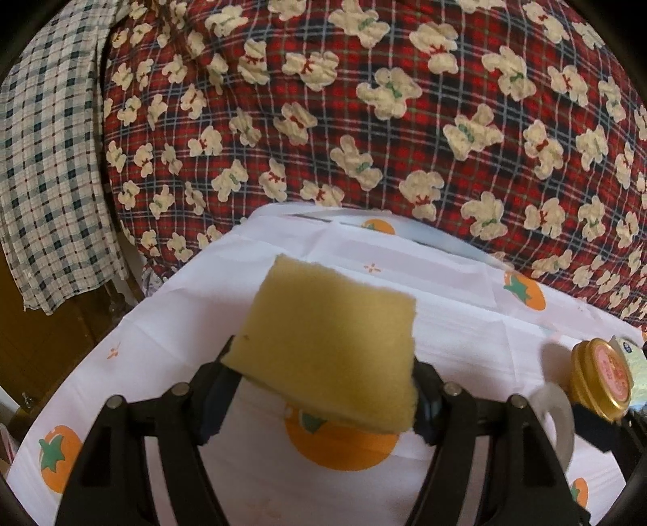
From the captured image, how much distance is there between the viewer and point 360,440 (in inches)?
5.00

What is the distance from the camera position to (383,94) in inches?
8.91

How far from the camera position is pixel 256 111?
12.31 inches

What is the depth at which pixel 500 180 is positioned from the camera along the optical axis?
0.230m

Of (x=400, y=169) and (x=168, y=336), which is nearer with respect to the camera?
(x=168, y=336)

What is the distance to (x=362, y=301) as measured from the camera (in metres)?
0.098

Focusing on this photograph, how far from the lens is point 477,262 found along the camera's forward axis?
1.030 feet

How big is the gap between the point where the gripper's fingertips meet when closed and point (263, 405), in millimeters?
61

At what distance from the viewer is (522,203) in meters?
0.231

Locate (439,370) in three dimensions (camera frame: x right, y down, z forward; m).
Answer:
(0.101, 0.076, 0.173)

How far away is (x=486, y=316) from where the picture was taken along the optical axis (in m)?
0.227

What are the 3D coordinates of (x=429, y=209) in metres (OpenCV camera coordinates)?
(0.154, -0.091, 0.302)

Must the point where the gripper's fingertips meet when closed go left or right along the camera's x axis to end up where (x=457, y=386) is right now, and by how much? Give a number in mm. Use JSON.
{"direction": "right", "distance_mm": 52}

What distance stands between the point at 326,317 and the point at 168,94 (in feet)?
1.810

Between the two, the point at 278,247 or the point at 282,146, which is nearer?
the point at 278,247

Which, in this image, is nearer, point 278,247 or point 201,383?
point 201,383

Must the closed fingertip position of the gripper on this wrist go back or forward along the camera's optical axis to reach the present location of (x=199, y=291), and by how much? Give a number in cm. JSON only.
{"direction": "forward", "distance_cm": 9.1}

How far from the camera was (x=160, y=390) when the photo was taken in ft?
0.444

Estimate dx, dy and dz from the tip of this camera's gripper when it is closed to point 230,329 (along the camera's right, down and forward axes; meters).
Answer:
(-0.070, 0.008, 0.060)

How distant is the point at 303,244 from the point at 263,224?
0.242 ft

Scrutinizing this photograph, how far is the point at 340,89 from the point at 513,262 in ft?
1.147

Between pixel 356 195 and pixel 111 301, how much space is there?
1030 millimetres

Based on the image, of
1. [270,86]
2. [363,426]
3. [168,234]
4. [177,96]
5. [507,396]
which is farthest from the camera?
[168,234]

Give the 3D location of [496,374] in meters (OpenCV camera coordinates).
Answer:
(0.160, 0.087, 0.165)

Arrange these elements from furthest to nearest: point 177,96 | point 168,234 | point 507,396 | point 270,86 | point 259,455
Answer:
1. point 168,234
2. point 177,96
3. point 270,86
4. point 507,396
5. point 259,455

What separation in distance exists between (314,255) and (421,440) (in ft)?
0.742
